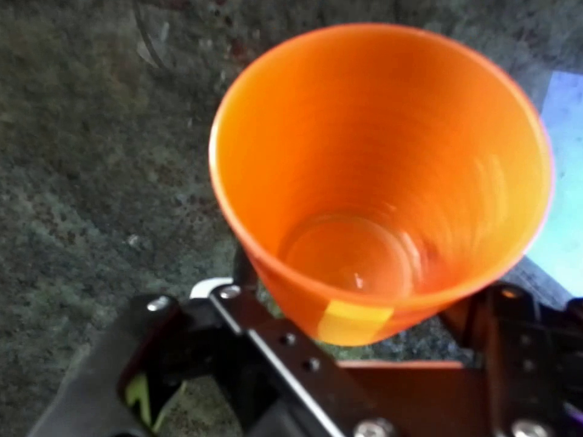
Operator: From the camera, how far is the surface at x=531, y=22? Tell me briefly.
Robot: Seen from the camera, the surface at x=531, y=22 lies at a depth of 20.0 cm.
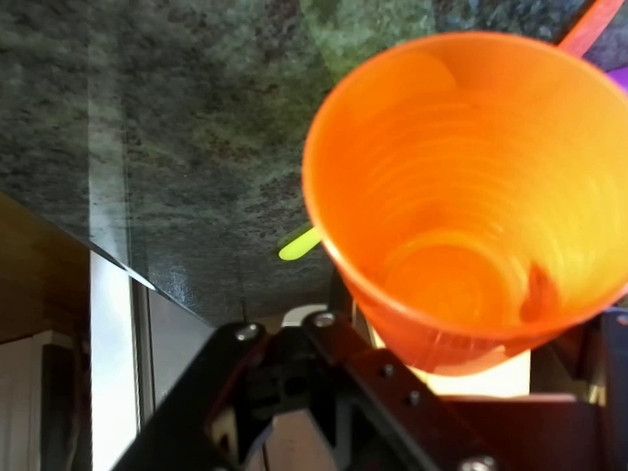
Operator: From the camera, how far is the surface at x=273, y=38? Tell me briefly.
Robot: Seen from the camera, the surface at x=273, y=38 lies at a depth of 21.1 cm.
